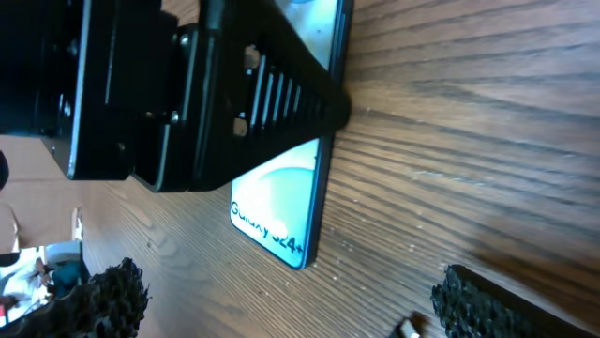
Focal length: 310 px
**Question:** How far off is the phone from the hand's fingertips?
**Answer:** 8.0 centimetres.

